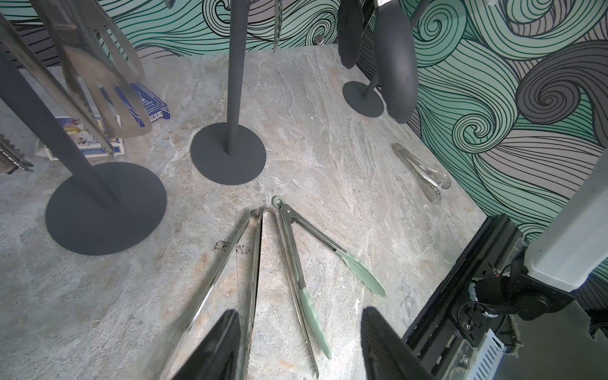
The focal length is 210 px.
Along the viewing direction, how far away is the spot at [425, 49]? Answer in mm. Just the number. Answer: 638
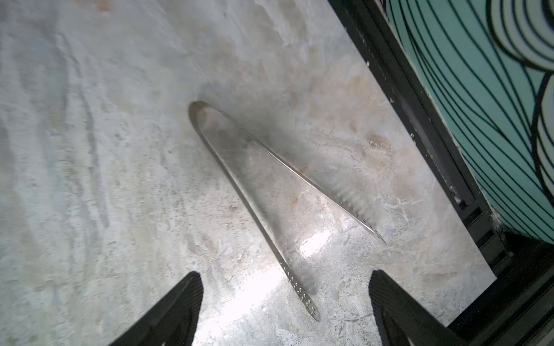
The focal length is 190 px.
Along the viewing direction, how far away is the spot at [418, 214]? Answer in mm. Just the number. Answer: 190
